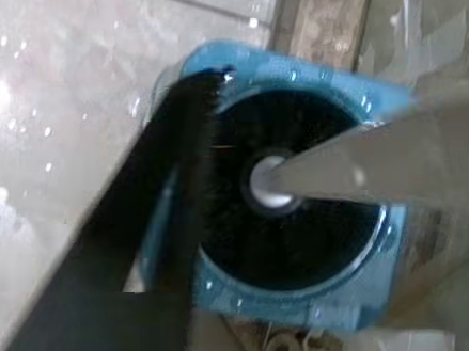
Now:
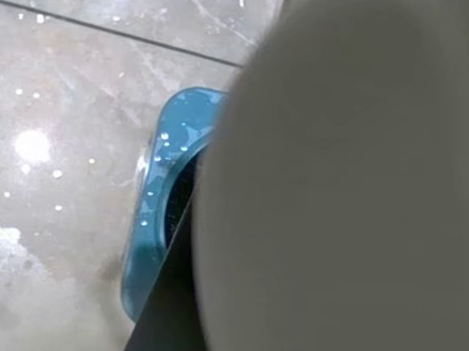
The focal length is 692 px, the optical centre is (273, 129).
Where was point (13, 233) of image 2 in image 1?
[0, 192]
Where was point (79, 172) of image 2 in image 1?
[71, 128]
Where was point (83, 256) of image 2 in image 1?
[76, 217]
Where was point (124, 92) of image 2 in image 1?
[120, 43]
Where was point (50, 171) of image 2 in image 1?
[40, 127]
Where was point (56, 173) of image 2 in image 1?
[46, 129]
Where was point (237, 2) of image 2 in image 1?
out of view
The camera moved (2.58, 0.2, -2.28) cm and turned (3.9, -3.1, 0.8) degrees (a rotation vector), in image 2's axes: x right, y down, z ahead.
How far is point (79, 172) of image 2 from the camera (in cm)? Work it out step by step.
Same point in image 1: (71, 128)
Lens distortion: small
Corrected for the turn = (71, 128) rotated by (-3.9, 3.1, -0.8) degrees = (111, 177)
Parallax in x = 111 − 79 = 32 px
Pixels from centre = 111 − 273 = -162 px
Depth = (focal length × move right − pixels from centre × move ahead) ÷ parallax = (692 × 2.58 − (-162) × (-2.28)) ÷ 32 = (1785.36 − 369.36) ÷ 32 = 1416 ÷ 32 = 44.2 cm
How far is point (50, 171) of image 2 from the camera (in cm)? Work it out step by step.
Same point in image 1: (40, 127)
Lens distortion: small
Corrected for the turn = (40, 127) rotated by (-3.9, 3.1, -0.8) degrees = (81, 177)
Parallax in x = 81 − 50 = 31 px
Pixels from centre = 81 − 273 = -192 px
Depth = (focal length × move right − pixels from centre × move ahead) ÷ parallax = (692 × 2.58 − (-192) × (-2.28)) ÷ 31 = (1785.36 − 437.76) ÷ 31 = 1347.6 ÷ 31 = 43.5 cm
